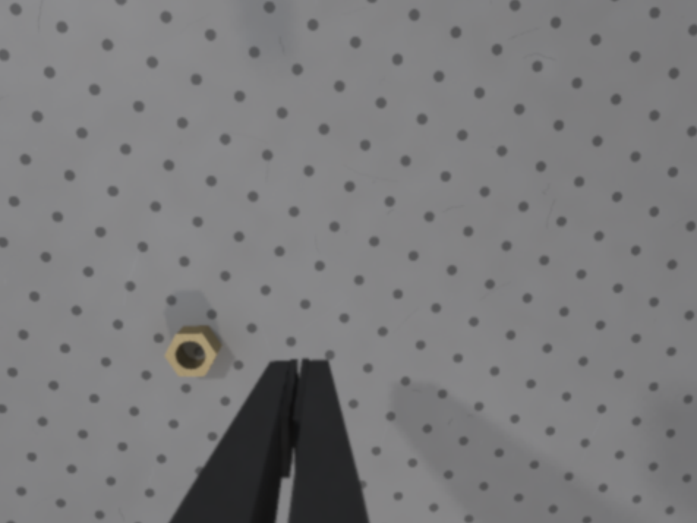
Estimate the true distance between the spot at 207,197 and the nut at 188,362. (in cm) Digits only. 7.4
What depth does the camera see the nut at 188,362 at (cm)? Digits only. 19.8
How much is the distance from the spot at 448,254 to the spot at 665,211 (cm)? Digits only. 9.9
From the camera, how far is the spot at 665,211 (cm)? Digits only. 19.6
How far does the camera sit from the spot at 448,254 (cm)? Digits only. 19.7
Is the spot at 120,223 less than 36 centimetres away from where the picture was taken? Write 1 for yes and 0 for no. 1
